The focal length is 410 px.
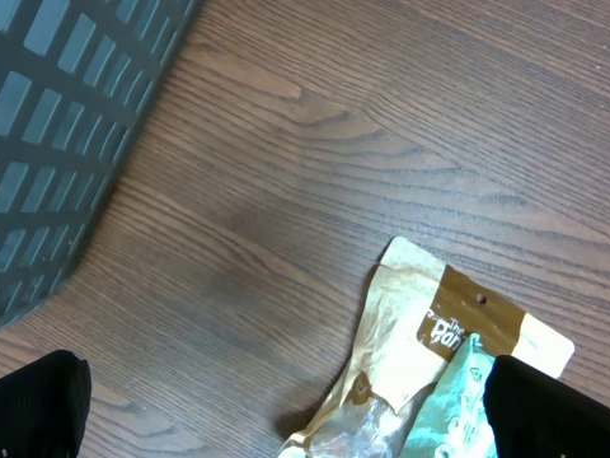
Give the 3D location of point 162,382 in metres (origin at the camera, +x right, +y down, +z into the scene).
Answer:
(-0.116, 0.124, 0.327)

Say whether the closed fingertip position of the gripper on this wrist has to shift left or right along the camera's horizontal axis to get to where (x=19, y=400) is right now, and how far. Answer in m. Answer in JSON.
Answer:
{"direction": "left", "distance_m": 0.045}

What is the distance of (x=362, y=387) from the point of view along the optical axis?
0.29 m

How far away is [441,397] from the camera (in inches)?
10.82

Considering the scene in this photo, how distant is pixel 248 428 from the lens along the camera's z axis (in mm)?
325

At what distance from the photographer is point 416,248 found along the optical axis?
318 millimetres

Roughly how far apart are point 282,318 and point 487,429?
156mm

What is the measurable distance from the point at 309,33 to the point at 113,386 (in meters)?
0.32

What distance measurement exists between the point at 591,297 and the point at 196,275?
29.9 cm

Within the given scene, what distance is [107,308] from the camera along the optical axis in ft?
1.07

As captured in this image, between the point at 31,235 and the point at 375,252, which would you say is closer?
the point at 31,235

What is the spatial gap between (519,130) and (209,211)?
0.24 metres

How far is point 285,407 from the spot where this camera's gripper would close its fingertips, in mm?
253

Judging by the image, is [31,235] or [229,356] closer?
[31,235]

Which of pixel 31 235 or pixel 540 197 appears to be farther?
pixel 540 197

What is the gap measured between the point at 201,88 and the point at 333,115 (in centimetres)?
10.5

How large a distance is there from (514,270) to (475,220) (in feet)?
0.15

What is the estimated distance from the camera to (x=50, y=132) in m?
0.20

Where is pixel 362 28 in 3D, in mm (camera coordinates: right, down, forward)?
(44, -152, 316)

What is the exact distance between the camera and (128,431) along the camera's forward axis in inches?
12.95

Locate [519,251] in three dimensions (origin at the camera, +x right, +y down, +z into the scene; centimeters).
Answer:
(15.9, 1.7, 31.7)

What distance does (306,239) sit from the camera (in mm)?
320

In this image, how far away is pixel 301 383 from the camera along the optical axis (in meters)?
0.32

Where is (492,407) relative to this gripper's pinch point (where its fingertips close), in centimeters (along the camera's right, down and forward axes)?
(4.9, 0.7, 0.1)

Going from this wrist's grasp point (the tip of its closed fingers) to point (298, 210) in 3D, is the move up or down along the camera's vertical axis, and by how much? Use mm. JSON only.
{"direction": "up", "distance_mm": 48}
